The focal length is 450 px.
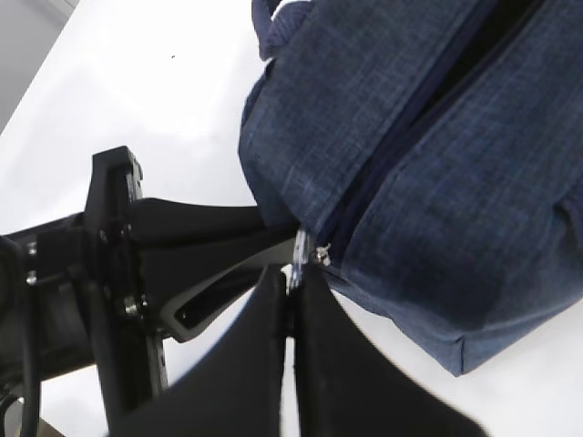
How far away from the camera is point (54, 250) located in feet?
0.543

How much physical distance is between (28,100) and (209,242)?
576 mm

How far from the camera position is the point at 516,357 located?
0.882 feet

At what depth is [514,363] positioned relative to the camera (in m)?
0.268

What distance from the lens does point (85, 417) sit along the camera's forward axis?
0.379m

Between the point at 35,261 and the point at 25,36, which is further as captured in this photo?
the point at 25,36

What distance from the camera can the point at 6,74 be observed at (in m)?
0.790

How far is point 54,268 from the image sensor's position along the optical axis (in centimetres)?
16.2

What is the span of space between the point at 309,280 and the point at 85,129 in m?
0.510

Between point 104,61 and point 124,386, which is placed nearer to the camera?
point 124,386

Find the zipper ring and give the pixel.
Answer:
(299, 251)

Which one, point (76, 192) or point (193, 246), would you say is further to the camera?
point (76, 192)

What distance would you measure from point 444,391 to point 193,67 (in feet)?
1.305

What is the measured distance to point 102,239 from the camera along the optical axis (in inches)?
6.80

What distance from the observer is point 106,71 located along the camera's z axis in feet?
1.854

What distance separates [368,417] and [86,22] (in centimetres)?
71.1

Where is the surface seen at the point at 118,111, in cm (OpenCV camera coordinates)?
(-20.3, -10.5, 52.1)

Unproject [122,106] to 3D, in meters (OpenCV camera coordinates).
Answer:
(-0.199, -0.111, 0.522)
